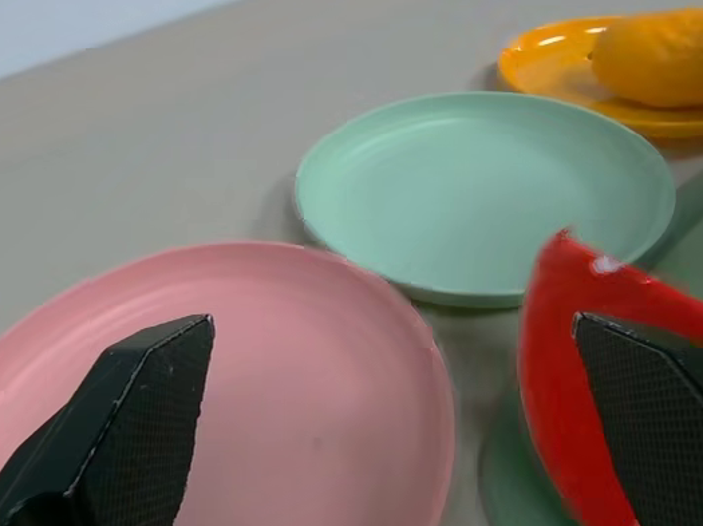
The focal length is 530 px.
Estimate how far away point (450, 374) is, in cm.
21.2
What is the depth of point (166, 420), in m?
0.078
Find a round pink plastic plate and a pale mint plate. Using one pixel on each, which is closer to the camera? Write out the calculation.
Round pink plastic plate: at (322, 471), depth ≈ 18.5 cm
Pale mint plate: at (441, 190), depth ≈ 30.3 cm
Comparison: 18.5 < 30.3
Closer: round pink plastic plate
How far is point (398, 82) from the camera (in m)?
0.431
